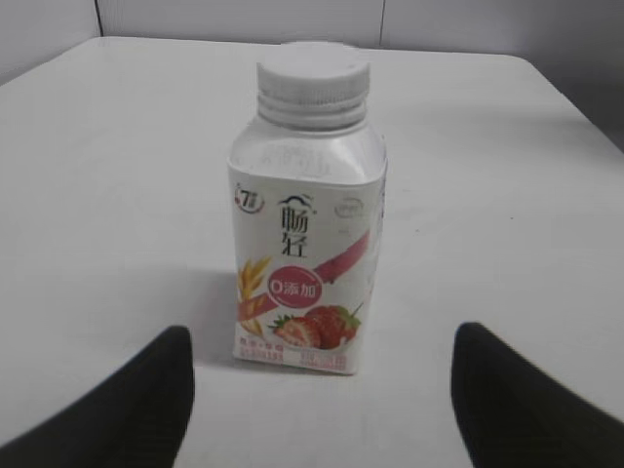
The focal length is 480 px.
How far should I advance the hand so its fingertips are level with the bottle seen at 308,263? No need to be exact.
0.05 m.

